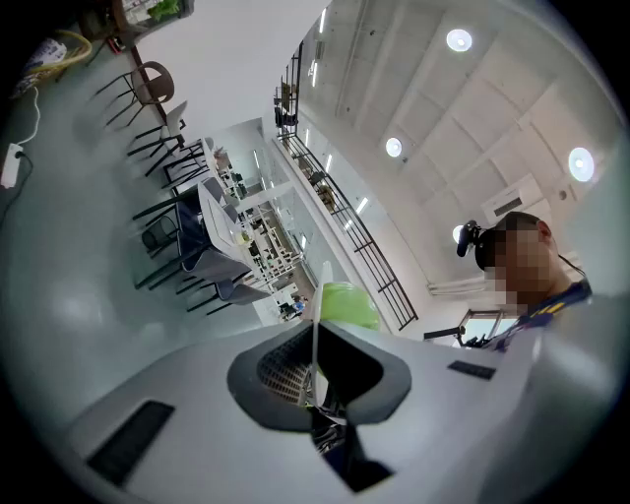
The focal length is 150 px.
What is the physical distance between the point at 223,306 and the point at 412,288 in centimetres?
464.1

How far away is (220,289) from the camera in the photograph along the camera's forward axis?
1.263m

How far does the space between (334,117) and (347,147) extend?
1884 millimetres

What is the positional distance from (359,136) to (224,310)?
22.699 ft

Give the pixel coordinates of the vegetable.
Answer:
[349,303]

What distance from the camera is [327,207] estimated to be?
4.518 meters

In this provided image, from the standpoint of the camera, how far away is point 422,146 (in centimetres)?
335.4

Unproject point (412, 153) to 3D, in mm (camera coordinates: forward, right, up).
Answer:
(3725, 3091, 2955)

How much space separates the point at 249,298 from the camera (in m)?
1.312

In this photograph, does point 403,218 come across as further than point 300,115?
No

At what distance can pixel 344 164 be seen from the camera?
4.959 m

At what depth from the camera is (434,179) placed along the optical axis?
3.510 m

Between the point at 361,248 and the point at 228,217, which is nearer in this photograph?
the point at 228,217

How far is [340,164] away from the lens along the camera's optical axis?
16.755 feet

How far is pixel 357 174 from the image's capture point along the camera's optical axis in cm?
459.0

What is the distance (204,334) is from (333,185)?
484.8 cm

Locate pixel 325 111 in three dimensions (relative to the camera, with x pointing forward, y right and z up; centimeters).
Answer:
(505.4, 46.8, 576.8)

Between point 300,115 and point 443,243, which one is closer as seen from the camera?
point 443,243
